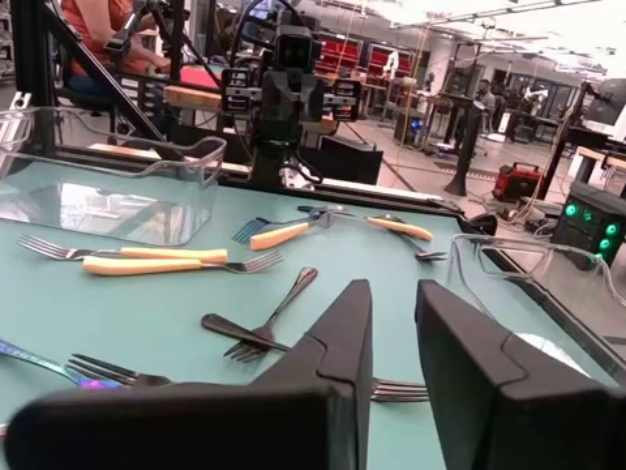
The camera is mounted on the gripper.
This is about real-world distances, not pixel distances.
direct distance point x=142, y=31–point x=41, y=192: 2.07 metres
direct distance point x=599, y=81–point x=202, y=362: 4.72 metres
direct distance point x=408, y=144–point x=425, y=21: 1.34 metres
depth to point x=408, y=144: 5.00 metres
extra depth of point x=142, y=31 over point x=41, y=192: 1.73 metres
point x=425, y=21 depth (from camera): 4.54 metres
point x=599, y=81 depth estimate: 3.80 metres
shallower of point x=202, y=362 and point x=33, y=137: Point x=202, y=362
